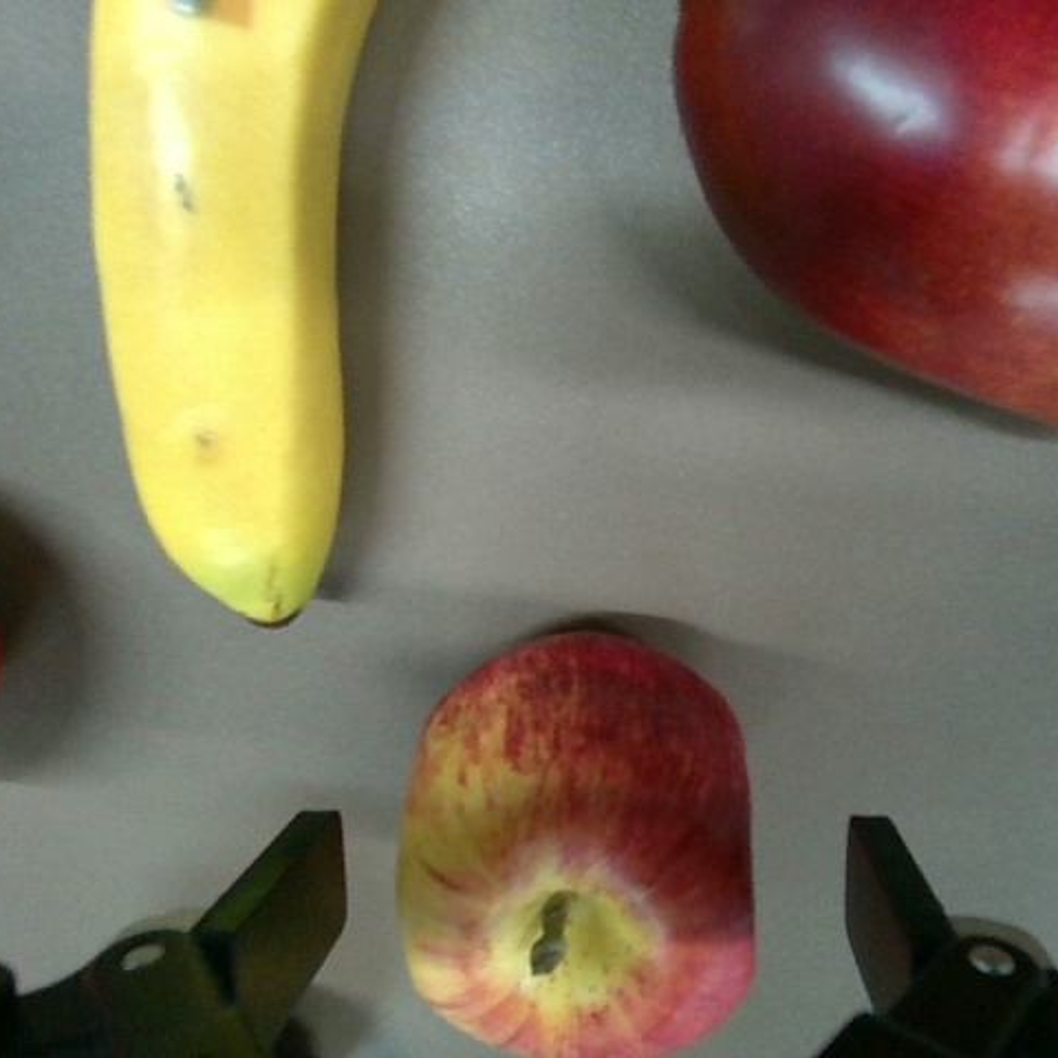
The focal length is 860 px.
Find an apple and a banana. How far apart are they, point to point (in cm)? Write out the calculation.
Apple: at (576, 882), depth ≈ 13.5 cm
Banana: at (217, 98), depth ≈ 12.4 cm
Offset in the image plane ≈ 13.0 cm
Depth offset = 13.5 - 12.4 = 1.1 cm
Total distance = √(offset in the image plane² + depth offset²) = √(13.0² + 1.1²) = 13.0 cm
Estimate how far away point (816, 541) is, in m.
0.182
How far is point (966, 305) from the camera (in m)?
0.117
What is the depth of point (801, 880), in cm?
21.0
